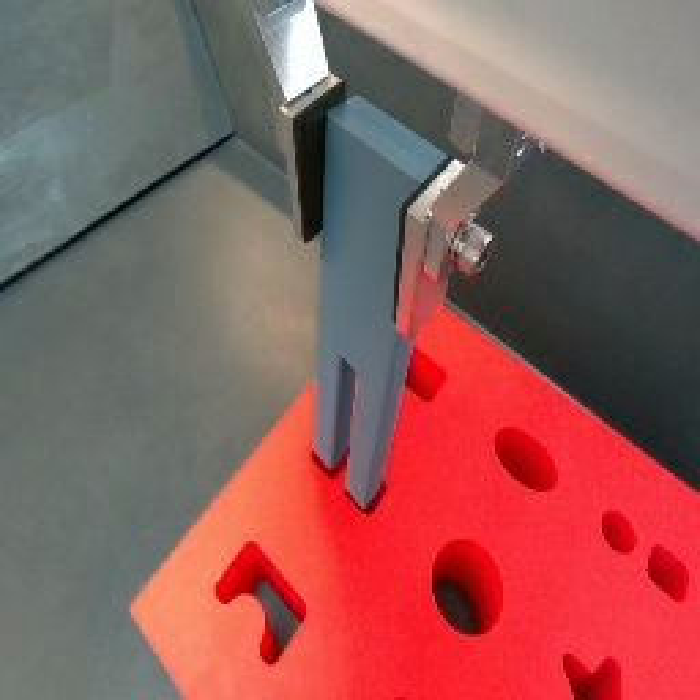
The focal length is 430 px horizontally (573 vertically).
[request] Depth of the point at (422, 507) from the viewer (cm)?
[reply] Roughly 22.7cm from the viewpoint.
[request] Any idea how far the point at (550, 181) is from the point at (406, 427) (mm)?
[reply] approx 162mm
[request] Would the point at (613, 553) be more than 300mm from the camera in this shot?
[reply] No
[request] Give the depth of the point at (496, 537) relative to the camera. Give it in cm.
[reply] Close to 22.0cm.
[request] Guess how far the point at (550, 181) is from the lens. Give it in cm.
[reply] Somewhere near 28.5cm.
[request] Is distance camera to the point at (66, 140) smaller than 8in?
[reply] No
